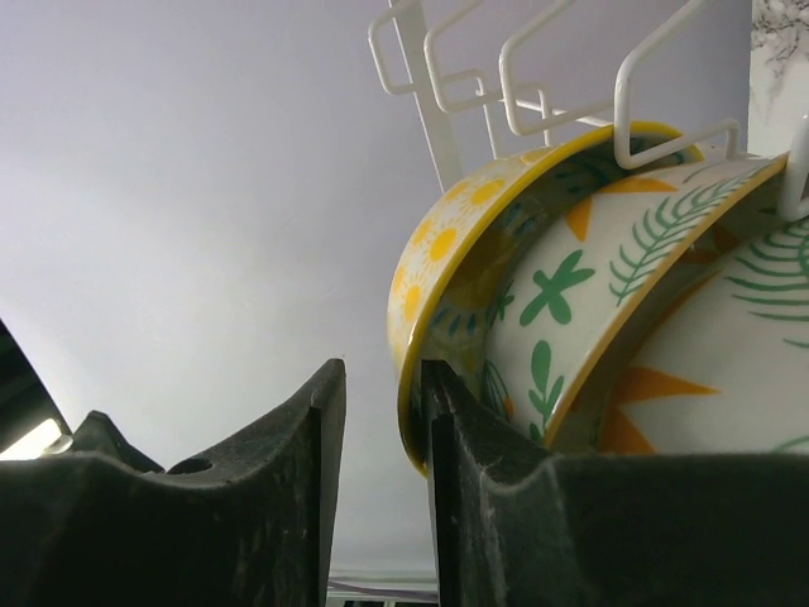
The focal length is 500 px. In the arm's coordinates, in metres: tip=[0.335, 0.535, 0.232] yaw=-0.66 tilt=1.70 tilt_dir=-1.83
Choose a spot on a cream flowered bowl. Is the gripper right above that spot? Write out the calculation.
Cream flowered bowl: at (464, 243)
Going straight down, the gripper lands at: (472, 361)
Gap right in the picture ~ -0.031 m
Gap up in the picture ~ -0.023 m (measured parallel to the ground, though from here the point appears above the landing spot)
Picture right, in the arm's axes = (cos(yaw), sin(yaw)) = (cos(-0.66), sin(-0.66)) = (0.790, -0.613)
Picture up, in the arm's axes = (-sin(yaw), cos(yaw)) = (0.613, 0.790)
Move = gap right * picture right + gap up * picture up = -0.031 * (0.790, -0.613) + (-0.023) * (0.613, 0.790) = (-0.039, 0.001) m
Target = tip + move = (0.335, 0.535) + (-0.039, 0.001) = (0.296, 0.536) m
Length of the move = sqrt((-0.039)**2 + 0.001**2) = 0.039 m
Lined up (within 0.02 m)? 0.039 >= 0.02, so no
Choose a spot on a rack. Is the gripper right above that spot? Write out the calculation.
Rack: at (411, 22)
Going straight down, the gripper lands at: (472, 361)
Gap right in the picture ~ 0.012 m (measured parallel to the ground, though from here the point appears left of the landing spot)
Gap up in the picture ~ -0.138 m (measured parallel to the ground, though from here the point appears above the landing spot)
Picture right, in the arm's axes = (cos(yaw), sin(yaw)) = (cos(-0.66), sin(-0.66)) = (0.790, -0.613)
Picture up, in the arm's axes = (-sin(yaw), cos(yaw)) = (0.613, 0.790)
Move = gap right * picture right + gap up * picture up = 0.012 * (0.790, -0.613) + (-0.138) * (0.613, 0.790) = (-0.075, -0.116) m
Target = tip + move = (0.335, 0.535) + (-0.075, -0.116) = (0.260, 0.419) m
Length of the move = sqrt((-0.075)**2 + (-0.116)**2) = 0.138 m
Lined up (within 0.02 m)? 0.138 >= 0.02, so no
